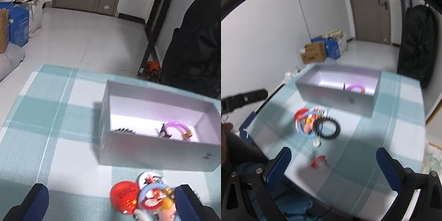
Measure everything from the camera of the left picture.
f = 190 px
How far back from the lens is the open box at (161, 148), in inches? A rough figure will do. 8 inches from the camera.
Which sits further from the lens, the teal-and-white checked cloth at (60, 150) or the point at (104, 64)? The point at (104, 64), it's more distant.
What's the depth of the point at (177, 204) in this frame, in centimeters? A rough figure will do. Depth: 10 centimeters.
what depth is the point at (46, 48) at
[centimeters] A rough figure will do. Somewhere near 131 centimeters.
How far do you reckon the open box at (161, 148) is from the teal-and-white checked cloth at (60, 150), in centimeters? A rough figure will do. Best guess: 12 centimeters.
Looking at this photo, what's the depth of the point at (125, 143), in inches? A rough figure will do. Around 8 inches.
